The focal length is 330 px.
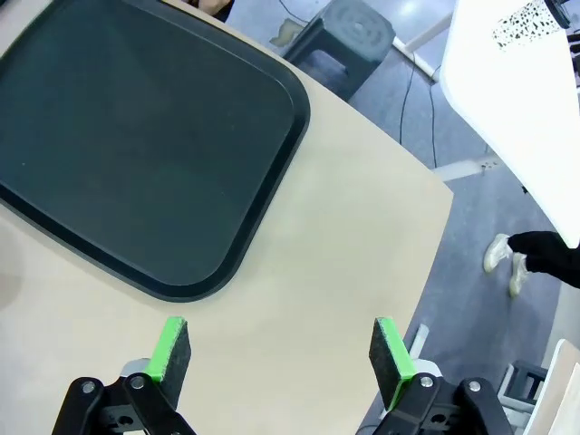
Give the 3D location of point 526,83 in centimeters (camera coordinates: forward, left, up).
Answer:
(55.1, -53.0, 31.9)

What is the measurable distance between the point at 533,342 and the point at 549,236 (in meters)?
1.058

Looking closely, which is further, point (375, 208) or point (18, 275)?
point (375, 208)

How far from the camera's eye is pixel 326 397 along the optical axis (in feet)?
1.100

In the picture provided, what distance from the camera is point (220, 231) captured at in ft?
0.995

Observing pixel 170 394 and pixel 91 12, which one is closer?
pixel 170 394

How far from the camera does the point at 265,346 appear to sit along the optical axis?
31.4 centimetres

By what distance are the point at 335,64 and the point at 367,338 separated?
1154 millimetres

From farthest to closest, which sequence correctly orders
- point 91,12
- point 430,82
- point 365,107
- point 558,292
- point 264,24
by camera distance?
point 558,292
point 430,82
point 365,107
point 264,24
point 91,12

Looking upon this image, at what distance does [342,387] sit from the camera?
1.125 feet

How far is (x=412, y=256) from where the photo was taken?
386 millimetres

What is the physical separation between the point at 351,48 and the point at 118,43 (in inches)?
33.09

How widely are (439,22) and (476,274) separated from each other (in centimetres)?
133.7

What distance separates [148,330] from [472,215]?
1782 millimetres

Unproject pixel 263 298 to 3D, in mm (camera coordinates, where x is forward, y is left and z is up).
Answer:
(317, 28, -73)

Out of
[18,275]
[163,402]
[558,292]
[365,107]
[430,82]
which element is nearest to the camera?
[163,402]

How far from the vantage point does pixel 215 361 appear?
0.969 ft

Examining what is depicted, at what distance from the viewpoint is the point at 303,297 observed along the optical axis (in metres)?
0.332

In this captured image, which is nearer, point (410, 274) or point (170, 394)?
point (170, 394)

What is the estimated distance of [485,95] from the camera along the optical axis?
47.7 cm

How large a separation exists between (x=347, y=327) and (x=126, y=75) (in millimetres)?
357

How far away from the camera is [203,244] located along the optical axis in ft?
0.974

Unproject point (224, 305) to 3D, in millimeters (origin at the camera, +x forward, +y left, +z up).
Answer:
(303, 64, -77)
